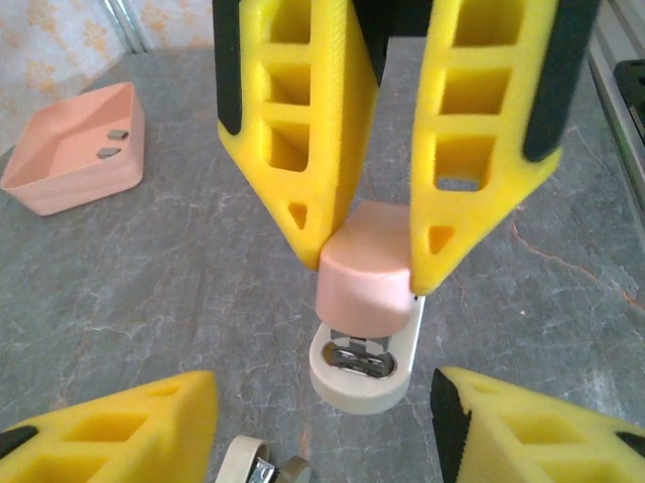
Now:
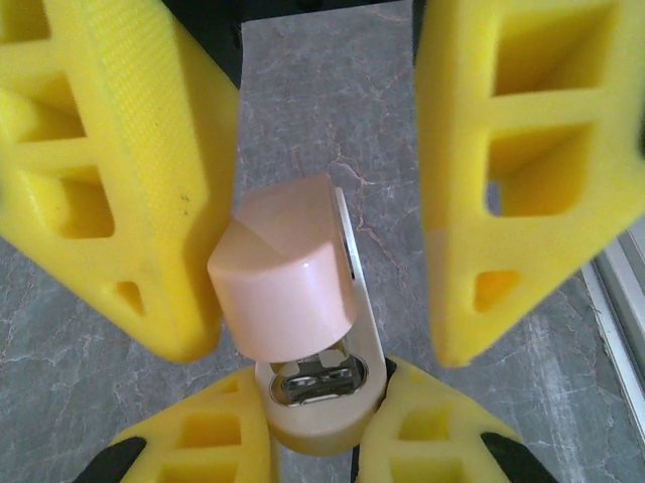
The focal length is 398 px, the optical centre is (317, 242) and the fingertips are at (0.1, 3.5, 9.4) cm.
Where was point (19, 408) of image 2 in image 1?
[98, 371]
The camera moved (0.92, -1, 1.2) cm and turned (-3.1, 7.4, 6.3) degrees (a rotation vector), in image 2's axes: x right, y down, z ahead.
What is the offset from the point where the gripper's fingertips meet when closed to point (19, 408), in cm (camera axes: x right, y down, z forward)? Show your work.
Match in image 1: (98, 371)
Lens distortion: small
Corrected for the turn = (98, 371) rotated by (3.1, -7.4, -6.3) degrees = (47, 385)
Shift in x = 47 - 19 = 28 px
Pixels from centre = 47 - 317 = -270 px
Depth = (focal length · move right - pixels from centre · move ahead) / shift = (398 · 0.92 - (-270) · 1.2) / 28 = (366.16 - (-324)) / 28 = 690.16 / 28 = 24.6 cm
Right of the camera ≈ -18.7 cm
Down from the camera ≈ 10.4 cm
Offset = (right, down, depth) - fingertips = (-18.7, 10.4, 24.6) - (0.1, 3.5, 9.4) = (-18.8, 6.9, 15.2) cm
Would closing now pinch that exact spot? no
